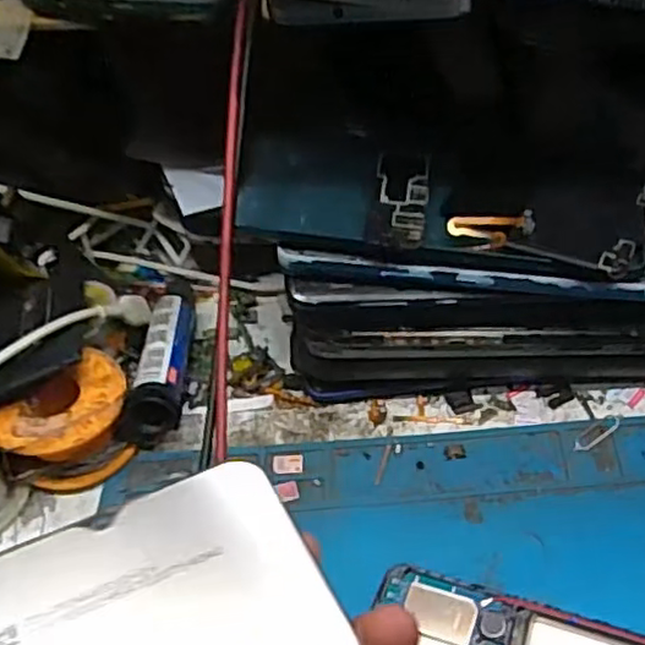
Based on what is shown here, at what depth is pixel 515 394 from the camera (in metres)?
0.333

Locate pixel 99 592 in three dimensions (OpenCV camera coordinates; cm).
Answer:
(-4.4, 5.6, 15.8)

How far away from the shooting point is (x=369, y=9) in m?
0.269

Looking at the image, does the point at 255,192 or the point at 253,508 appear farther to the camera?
the point at 255,192

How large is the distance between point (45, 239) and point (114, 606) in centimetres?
26.3

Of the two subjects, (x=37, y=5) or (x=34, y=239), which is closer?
(x=37, y=5)

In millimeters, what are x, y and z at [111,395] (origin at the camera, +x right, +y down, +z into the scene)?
(-82, 32, 322)

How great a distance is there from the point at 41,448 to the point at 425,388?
0.519ft

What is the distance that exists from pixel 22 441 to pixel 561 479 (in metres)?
0.214

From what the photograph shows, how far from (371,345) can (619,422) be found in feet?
0.380

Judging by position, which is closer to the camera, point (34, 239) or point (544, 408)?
point (544, 408)

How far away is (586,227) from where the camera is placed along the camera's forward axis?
28.2 centimetres

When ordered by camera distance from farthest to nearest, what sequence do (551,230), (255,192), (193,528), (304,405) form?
1. (304,405)
2. (255,192)
3. (551,230)
4. (193,528)

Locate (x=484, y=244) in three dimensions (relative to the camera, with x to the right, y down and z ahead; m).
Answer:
(0.063, -0.030, 0.284)

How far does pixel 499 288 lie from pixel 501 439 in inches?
2.85

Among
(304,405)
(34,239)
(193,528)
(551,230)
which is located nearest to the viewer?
(193,528)

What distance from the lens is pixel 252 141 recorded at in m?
0.336

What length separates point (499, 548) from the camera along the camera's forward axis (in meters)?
0.280

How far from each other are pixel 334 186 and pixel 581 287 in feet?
0.351

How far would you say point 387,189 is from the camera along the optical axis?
0.997ft

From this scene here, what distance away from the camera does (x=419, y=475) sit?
0.309 m

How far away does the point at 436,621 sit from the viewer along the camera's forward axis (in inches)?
9.67

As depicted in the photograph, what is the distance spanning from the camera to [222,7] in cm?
29.2
